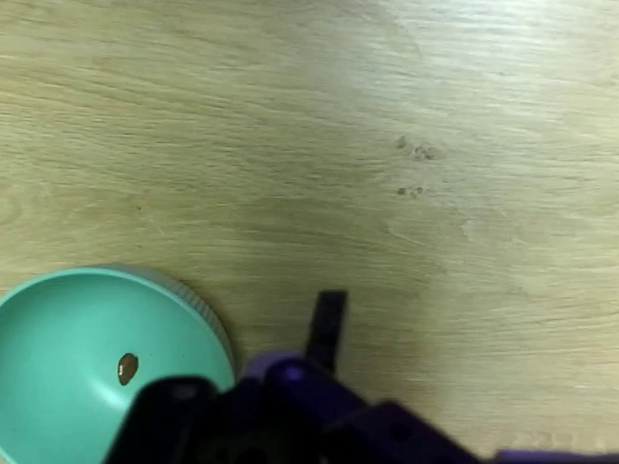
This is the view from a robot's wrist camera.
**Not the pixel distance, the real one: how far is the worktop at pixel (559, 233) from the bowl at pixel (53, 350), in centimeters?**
around 34.2 cm

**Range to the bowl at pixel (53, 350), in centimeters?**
around 42.2 cm

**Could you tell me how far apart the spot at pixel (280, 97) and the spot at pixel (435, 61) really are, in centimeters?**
around 9.9 cm

